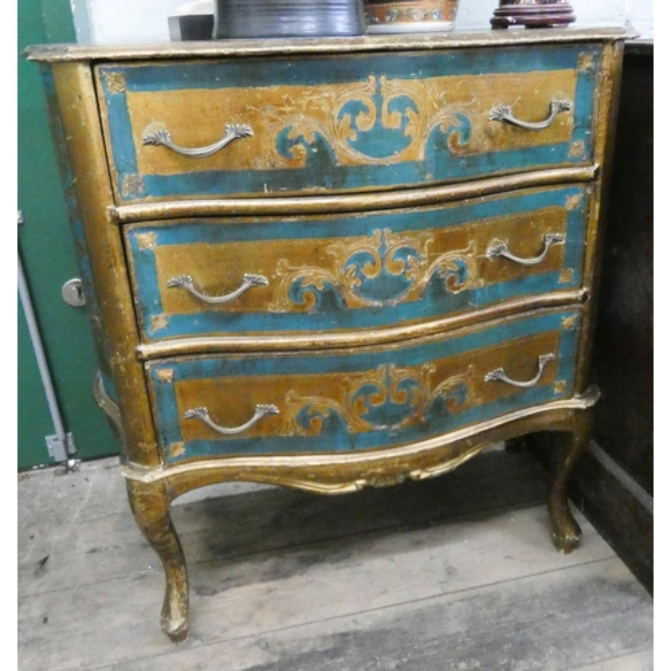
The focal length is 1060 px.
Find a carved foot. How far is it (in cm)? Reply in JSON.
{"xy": [167, 552], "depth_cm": 149.2}
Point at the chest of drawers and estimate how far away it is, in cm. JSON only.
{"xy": [334, 255], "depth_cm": 132.6}
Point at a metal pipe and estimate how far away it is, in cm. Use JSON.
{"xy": [40, 354], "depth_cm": 184.9}
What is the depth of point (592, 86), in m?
1.363
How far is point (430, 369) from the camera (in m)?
1.423
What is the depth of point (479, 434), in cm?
149.6
